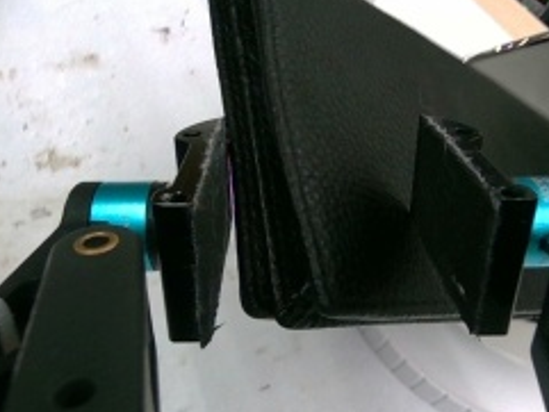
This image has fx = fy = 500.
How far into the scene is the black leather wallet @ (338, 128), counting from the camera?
0.119m
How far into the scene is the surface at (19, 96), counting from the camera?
0.264m
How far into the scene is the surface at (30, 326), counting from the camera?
0.059m
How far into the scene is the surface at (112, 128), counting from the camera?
0.262m
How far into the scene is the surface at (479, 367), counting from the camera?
0.205m
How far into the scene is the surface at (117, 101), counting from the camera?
0.272m
